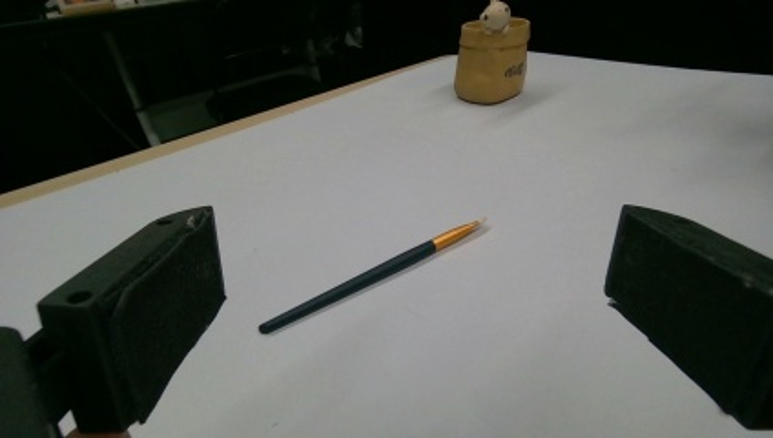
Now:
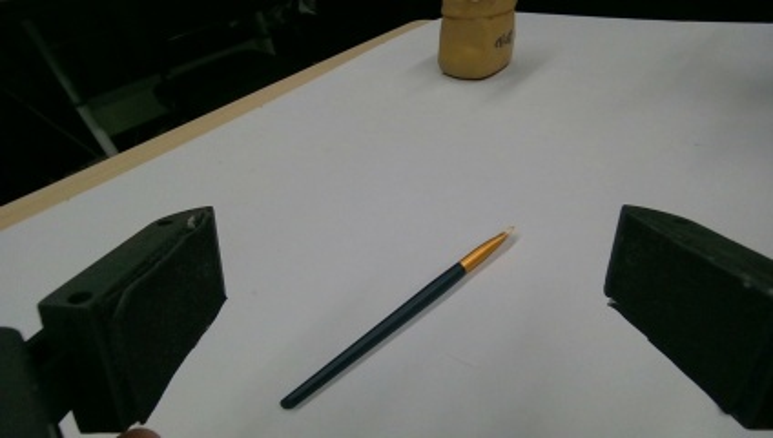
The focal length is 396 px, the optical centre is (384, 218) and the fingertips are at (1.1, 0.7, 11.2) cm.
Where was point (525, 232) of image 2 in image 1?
[498, 224]
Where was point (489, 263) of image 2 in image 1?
[460, 245]
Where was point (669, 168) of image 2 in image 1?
[653, 185]
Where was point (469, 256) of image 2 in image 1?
[441, 236]
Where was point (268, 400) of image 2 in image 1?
[250, 326]
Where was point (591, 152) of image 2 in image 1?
[581, 167]
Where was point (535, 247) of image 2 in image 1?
[506, 236]
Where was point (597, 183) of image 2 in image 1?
[580, 191]
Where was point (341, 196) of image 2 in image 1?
[345, 186]
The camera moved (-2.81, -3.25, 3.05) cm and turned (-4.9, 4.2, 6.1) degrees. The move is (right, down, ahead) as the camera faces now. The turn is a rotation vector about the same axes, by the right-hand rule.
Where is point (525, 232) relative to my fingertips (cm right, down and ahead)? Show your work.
In image 1: (498, 224)
Lens distortion: small
Corrected for the turn = (498, 224) rotated by (4.9, -4.2, -6.1) degrees = (466, 180)
Disparity in x = 466 - 525 = -59 px
Pixels from centre = 466 - 384 = 82 px
Depth = (focal length × move right - pixels from centre × move ahead) / disparity = (396 × (-2.81) - 82 × 3.05) / (-59) = (-1112.76 - 250.1) / (-59) = -1362.86 / (-59) = 23.1 cm
Right of the camera = (x - centre x) × depth / focal length = (525 - 384) × 23.1 / 396 = 8.2 cm
Down from the camera = (y - centre y) × depth / focal length = (232 - 218) × 23.1 / 396 = 0.8 cm
Offset = (right, down, depth) - fingertips = (8.2, 0.8, 23.1) - (1.1, 0.7, 11.2) = (7.1, 0.1, 11.9) cm
If I closed now, would that point be between the fingertips? no
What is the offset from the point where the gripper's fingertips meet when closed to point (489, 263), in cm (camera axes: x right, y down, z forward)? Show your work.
In image 1: (460, 245)
Lens distortion: small
Corrected for the turn = (460, 245) rotated by (4.9, -4.2, -6.1) degrees = (431, 204)
Disparity in y = 204 - 263 = -59 px
Pixels from centre = 204 - 218 = -14 px
Depth = (focal length × move down - pixels from centre × move ahead) / disparity = (396 × (-3.25) - (-14) × 3.05) / (-59) = (-1287 - (-42.7)) / (-59) = -1244.3 / (-59) = 21.1 cm
Right of the camera = (x - centre x) × depth / focal length = (489 - 384) × 21.1 / 396 = 5.6 cm
Down from the camera = (y - centre y) × depth / focal length = (263 - 218) × 21.1 / 396 = 2.4 cm
Offset = (right, down, depth) - fingertips = (5.6, 2.4, 21.1) - (1.1, 0.7, 11.2) = (4.5, 1.7, 9.9) cm
If I closed now, would that point be between the fingertips? no
